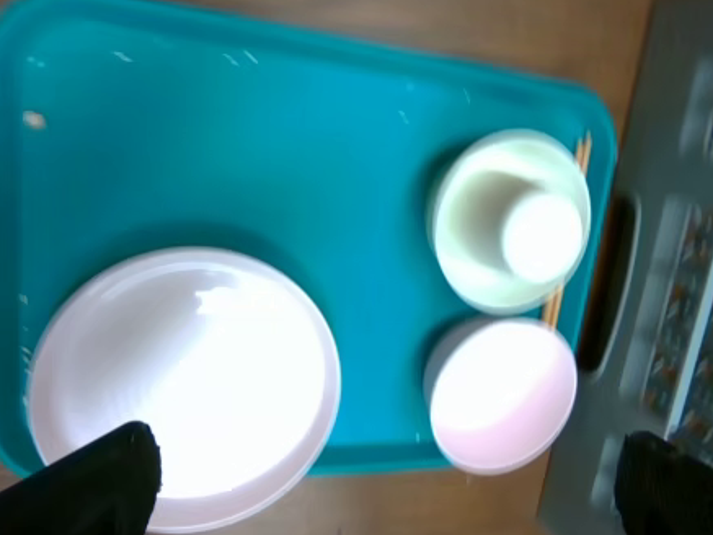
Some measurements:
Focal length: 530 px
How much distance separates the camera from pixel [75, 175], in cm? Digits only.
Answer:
32.1
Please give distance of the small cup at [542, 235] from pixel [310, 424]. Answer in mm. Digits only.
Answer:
204
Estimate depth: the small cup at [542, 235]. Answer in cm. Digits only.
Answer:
31.0
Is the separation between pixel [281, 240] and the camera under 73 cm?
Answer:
Yep
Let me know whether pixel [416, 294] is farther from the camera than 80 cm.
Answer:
Nope
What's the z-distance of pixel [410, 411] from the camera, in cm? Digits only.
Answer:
41.7
